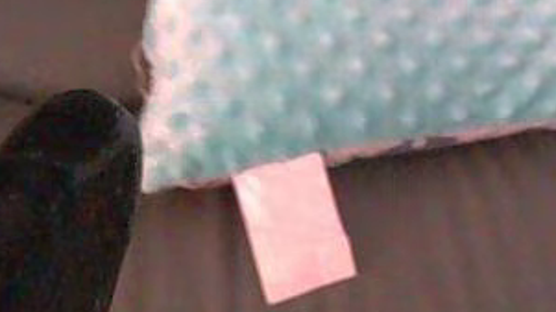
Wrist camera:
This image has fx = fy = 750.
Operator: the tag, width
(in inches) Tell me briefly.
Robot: 1.8 in
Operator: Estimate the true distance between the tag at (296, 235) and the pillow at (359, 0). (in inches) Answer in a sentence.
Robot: I'd say 4.9 in.
